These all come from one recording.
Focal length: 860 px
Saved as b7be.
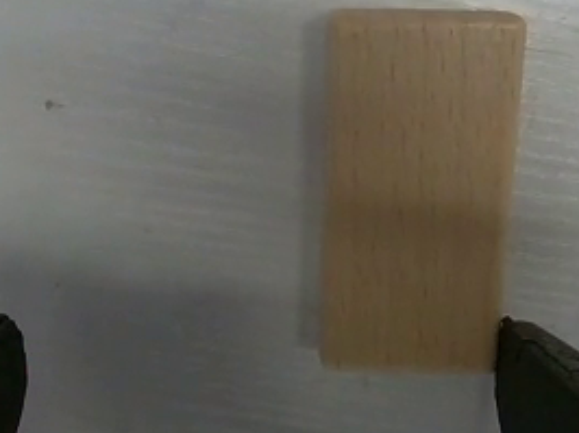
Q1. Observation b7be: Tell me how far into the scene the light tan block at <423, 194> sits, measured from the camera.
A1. I'd estimate 135 mm.

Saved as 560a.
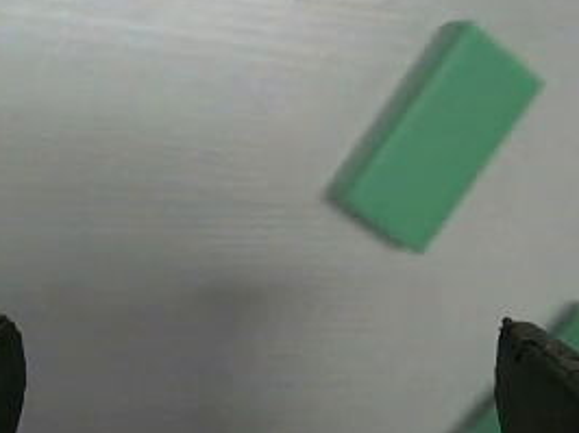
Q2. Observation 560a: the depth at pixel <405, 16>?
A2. About 240 mm from the camera.

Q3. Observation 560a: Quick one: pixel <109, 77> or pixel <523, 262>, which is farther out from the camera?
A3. That would be pixel <523, 262>.

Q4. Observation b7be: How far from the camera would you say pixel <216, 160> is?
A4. Roughly 150 mm.

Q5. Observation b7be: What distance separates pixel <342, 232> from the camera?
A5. It's 137 mm away.

